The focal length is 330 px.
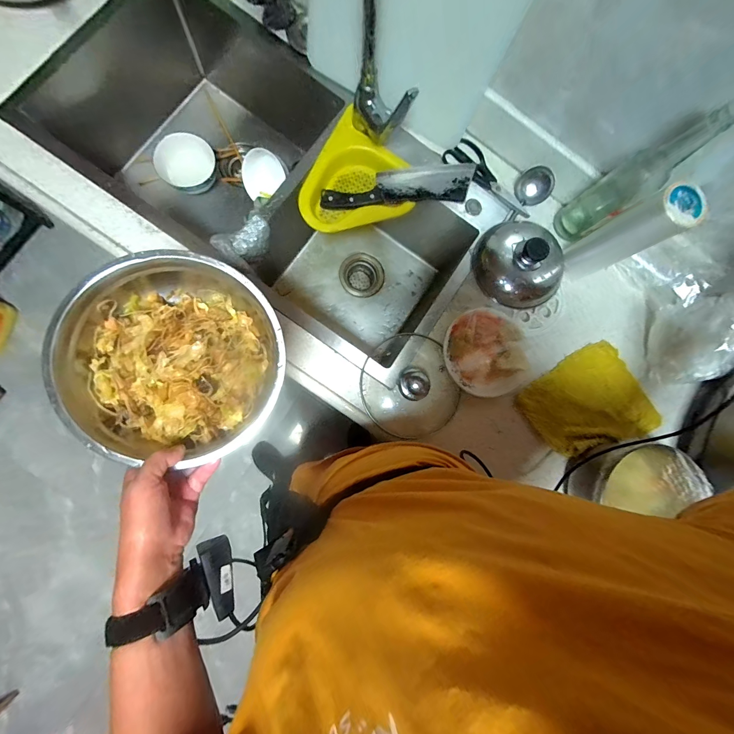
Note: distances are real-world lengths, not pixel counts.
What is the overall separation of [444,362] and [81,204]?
668mm

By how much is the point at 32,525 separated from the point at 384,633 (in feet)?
5.452

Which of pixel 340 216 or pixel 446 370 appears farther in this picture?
pixel 340 216

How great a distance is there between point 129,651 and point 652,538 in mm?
395

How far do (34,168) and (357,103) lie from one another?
0.547 meters

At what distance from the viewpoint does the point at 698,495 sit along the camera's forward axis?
0.515 m

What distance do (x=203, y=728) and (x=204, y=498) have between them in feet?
3.636

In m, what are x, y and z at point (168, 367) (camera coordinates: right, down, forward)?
(-0.210, 0.001, 0.343)

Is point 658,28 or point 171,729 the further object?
point 658,28

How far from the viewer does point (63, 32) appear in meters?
0.571

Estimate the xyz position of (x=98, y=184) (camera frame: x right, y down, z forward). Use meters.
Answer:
(-0.448, -0.305, 0.543)

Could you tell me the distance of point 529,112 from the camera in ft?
1.919

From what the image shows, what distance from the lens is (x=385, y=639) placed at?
16.9 centimetres

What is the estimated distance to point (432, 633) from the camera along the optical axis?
0.169 metres

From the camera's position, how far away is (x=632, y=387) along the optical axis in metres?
0.648

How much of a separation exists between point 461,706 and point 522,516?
0.419ft

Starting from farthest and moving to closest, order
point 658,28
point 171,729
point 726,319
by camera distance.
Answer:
point 726,319, point 658,28, point 171,729

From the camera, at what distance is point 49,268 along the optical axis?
131.3cm

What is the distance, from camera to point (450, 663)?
0.513 ft

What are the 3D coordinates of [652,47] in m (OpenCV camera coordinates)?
(0.407, -0.455, 0.463)

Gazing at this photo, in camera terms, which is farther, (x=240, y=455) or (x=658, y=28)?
(x=240, y=455)

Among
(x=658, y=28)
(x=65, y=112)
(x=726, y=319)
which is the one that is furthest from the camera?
(x=65, y=112)

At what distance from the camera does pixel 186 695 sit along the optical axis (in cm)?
25.9
